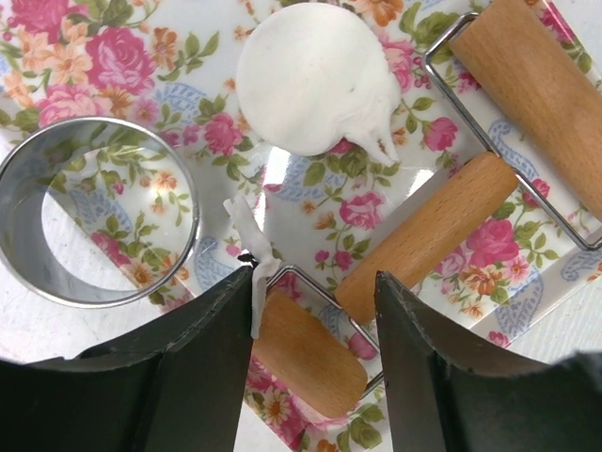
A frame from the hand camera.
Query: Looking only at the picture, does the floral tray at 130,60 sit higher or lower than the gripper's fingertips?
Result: higher
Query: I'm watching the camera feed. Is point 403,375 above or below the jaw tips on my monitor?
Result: below
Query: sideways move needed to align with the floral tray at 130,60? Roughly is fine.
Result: left: 85 millimetres
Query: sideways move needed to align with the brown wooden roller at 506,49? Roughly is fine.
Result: right: 73 millimetres
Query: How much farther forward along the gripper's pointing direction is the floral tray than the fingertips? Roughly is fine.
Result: 91 millimetres
